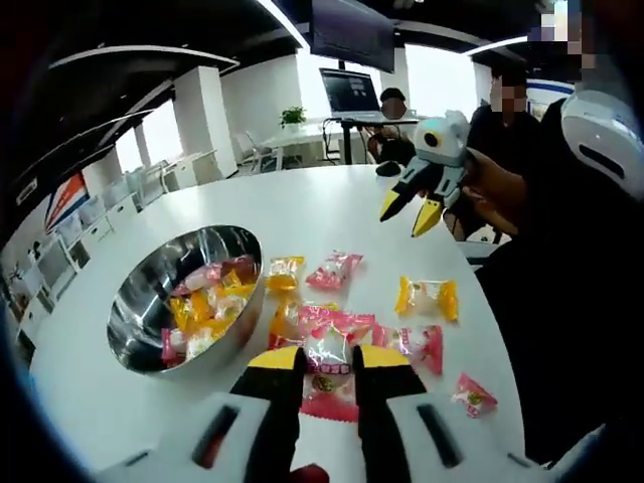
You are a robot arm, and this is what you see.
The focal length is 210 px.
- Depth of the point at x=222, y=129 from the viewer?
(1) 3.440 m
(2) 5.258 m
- (1)
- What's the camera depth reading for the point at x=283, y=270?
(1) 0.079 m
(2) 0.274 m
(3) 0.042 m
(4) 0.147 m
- (2)
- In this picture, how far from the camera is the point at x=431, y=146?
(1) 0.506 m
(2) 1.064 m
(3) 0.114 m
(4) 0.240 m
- (4)
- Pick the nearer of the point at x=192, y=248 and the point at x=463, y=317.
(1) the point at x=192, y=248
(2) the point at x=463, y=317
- (2)
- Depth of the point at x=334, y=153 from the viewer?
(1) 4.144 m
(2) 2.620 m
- (1)
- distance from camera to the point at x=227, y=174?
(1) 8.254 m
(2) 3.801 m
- (2)
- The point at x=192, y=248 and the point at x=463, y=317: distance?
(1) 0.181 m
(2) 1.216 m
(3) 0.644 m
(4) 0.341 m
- (4)
